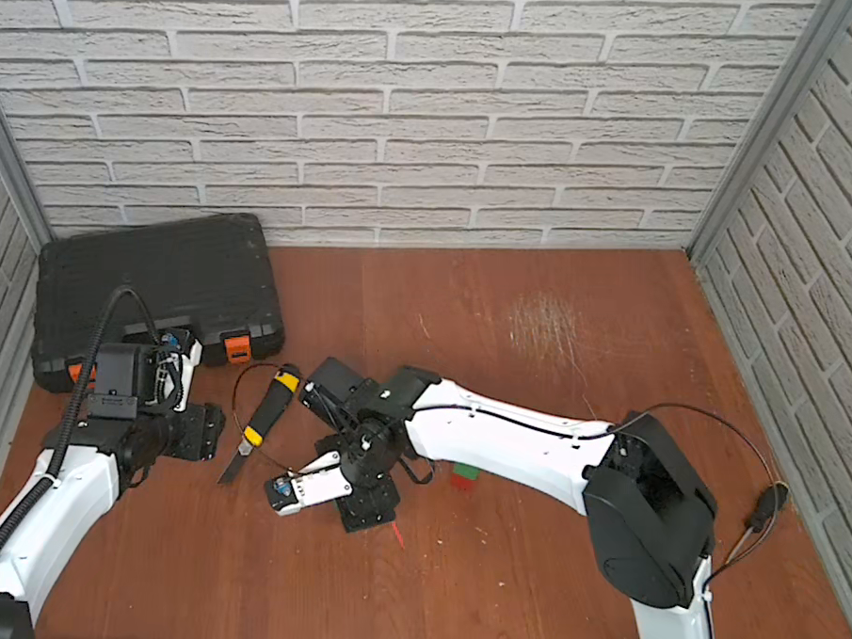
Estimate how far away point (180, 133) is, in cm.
109.6
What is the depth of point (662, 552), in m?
0.50
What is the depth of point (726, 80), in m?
1.03
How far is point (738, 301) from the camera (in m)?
1.16
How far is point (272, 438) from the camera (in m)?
0.99
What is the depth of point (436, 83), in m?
1.03
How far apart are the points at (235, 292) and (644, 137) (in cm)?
70.4
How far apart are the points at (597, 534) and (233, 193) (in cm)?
85.9
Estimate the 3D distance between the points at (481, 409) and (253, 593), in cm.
43.7
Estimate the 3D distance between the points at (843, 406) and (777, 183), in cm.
35.6
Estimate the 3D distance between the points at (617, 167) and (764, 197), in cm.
23.0
